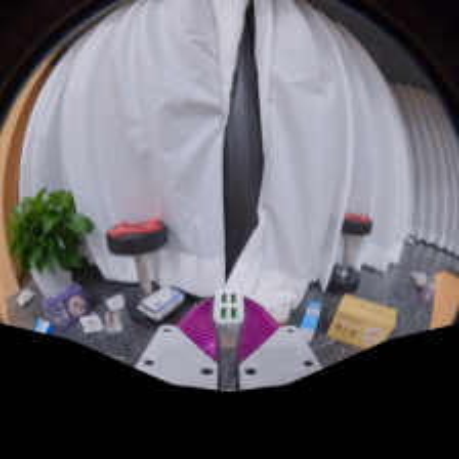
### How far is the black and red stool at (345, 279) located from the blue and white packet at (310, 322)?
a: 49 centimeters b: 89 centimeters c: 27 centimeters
c: 27 centimeters

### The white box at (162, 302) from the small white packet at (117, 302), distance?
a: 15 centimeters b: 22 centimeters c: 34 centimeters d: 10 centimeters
b: 22 centimeters

